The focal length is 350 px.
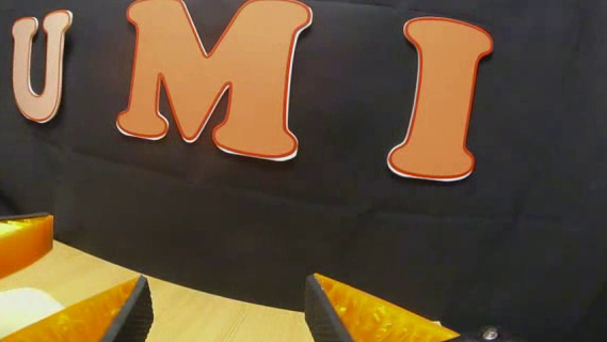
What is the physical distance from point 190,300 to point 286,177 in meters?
0.345

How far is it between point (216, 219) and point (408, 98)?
39.2 centimetres

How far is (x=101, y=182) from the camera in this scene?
60.7 cm

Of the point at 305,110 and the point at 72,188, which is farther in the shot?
the point at 72,188

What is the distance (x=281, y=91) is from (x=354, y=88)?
11.3 centimetres

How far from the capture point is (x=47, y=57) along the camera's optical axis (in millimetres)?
554

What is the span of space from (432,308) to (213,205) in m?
0.477

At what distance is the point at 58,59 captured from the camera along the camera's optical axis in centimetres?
55.1

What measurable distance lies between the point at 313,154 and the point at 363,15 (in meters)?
0.257

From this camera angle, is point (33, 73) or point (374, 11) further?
point (33, 73)

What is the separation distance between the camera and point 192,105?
0.532 metres

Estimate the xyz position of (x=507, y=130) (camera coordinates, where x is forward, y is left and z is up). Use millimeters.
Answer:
(488, -342, 59)

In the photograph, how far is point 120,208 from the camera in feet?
2.024

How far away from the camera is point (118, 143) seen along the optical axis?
0.577m

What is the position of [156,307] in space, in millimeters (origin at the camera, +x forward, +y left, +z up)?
(561, 259, -304)

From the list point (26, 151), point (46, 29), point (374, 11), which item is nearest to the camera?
point (374, 11)

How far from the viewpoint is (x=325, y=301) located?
0.425 ft

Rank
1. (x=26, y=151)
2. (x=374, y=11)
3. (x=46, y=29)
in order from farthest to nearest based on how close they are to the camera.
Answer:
(x=26, y=151)
(x=46, y=29)
(x=374, y=11)

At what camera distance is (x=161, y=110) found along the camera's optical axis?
543 mm

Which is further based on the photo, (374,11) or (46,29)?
(46,29)

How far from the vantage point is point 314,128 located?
521 mm

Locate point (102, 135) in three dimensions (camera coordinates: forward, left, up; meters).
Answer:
(0.578, 0.386, 0.072)

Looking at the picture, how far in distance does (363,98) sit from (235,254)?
1.239ft
